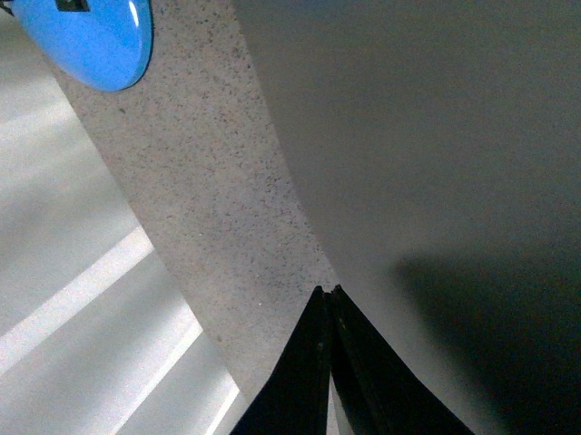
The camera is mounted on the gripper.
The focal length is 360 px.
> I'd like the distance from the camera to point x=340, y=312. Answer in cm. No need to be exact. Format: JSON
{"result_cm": 9}
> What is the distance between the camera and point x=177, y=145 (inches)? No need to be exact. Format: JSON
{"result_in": 12}
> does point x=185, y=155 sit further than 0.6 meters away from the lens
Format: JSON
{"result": false}
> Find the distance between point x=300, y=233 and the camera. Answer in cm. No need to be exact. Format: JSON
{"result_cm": 28}
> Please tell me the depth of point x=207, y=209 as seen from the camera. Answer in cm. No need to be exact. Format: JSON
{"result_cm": 33}
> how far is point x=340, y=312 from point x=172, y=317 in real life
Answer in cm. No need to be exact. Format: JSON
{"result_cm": 41}
